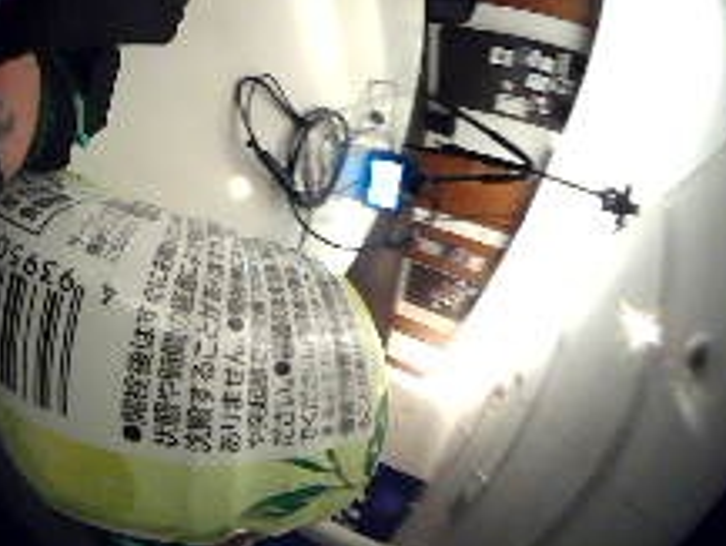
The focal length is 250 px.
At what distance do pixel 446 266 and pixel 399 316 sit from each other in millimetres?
1388

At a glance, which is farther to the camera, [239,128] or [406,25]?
[406,25]

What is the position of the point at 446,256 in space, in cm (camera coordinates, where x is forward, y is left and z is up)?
(401.1, -135.8, 24.2)

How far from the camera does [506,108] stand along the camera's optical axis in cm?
248.0

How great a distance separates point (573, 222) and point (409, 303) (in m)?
3.009

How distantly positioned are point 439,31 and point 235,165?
143.88 inches

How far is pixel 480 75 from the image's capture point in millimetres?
2355

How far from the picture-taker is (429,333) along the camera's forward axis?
4503mm

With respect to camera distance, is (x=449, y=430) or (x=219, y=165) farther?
(x=449, y=430)

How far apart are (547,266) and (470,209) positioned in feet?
4.367

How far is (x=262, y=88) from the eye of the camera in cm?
22.2

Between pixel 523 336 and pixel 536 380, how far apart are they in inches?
26.40

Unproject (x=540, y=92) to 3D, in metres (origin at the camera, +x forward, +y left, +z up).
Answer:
(2.094, -2.176, 2.025)

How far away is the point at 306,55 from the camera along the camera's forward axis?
0.819 ft

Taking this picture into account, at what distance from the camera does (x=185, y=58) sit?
0.436 ft

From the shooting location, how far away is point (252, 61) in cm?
19.3

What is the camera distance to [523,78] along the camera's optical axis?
2.097 meters

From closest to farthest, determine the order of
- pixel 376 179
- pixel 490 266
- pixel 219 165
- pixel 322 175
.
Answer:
pixel 219 165 < pixel 322 175 < pixel 376 179 < pixel 490 266

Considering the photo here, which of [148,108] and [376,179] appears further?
[376,179]

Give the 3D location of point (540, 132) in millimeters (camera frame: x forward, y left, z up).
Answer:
(2442, -2289, 1657)

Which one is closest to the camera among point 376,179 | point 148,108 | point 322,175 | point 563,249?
point 148,108

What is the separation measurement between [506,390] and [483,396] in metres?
0.418

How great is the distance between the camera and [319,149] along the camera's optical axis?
1.207 ft
